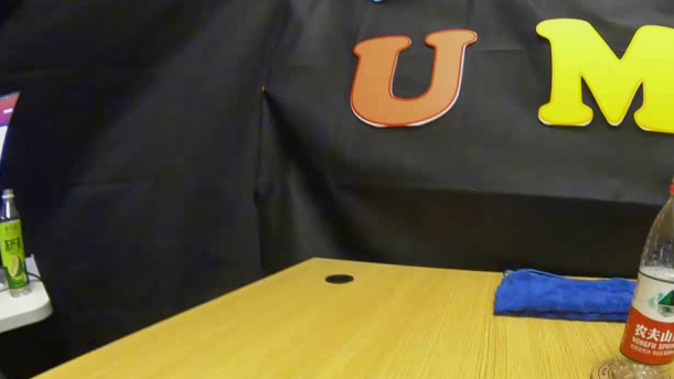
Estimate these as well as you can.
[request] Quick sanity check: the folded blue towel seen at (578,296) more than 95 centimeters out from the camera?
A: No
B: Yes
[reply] A: No
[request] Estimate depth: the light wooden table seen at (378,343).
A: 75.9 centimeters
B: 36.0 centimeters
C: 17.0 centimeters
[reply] B: 36.0 centimeters
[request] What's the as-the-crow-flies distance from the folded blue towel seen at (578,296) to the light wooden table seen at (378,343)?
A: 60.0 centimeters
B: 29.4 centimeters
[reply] B: 29.4 centimeters
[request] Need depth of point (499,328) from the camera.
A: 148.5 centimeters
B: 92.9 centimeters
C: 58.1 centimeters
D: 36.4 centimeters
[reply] D: 36.4 centimeters
